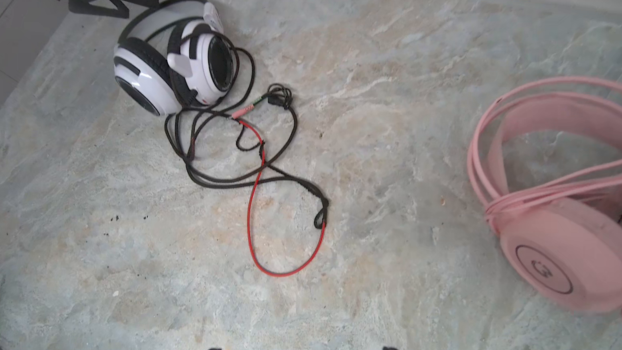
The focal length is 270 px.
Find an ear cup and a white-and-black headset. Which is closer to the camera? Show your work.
Ear cup: pixel (566, 247), depth ≈ 22.1 cm
White-and-black headset: pixel (194, 76), depth ≈ 35.4 cm
Comparison: 22.1 < 35.4
Answer: ear cup
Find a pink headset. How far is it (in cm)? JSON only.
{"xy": [601, 239], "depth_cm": 21.0}
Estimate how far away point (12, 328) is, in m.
0.383
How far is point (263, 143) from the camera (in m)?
0.383
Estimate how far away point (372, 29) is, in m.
0.419
